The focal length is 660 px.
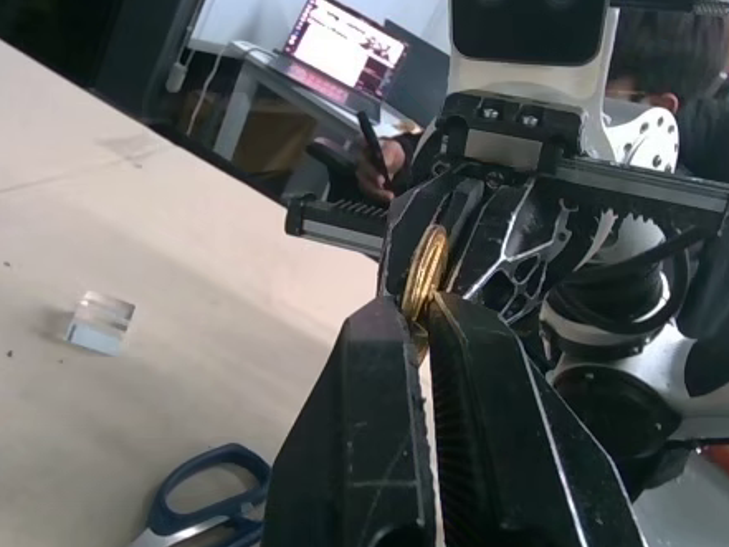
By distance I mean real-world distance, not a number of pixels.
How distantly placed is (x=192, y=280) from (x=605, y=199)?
1.161ft

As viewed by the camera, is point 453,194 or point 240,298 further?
point 240,298

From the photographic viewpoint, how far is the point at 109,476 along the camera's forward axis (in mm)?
291

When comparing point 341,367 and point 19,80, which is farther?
point 19,80

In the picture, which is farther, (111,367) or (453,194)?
(111,367)

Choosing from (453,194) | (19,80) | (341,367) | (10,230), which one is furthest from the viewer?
(19,80)

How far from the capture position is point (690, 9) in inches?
6.40

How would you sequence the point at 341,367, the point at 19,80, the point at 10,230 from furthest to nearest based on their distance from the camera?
the point at 19,80
the point at 10,230
the point at 341,367

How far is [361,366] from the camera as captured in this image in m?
0.07

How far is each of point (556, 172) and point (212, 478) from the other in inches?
9.10

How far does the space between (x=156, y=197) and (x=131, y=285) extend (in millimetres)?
155

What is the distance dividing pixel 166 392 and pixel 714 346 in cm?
29.3

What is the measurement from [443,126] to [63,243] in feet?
1.07

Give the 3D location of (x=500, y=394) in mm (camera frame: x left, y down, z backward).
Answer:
(-14, 13, -70)

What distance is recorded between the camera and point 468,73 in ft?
0.60

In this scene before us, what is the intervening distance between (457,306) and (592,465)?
3.1 centimetres

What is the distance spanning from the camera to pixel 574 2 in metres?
0.16

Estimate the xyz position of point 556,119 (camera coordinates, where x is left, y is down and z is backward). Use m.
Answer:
(-0.051, -0.041, -0.177)

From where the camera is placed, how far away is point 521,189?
0.562 feet

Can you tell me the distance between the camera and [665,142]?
31.1 centimetres

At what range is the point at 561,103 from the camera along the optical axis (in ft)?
0.59

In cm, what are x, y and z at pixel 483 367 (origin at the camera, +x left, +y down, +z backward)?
(-1.3, 1.0, -7.3)

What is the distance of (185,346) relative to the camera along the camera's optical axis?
40.1cm
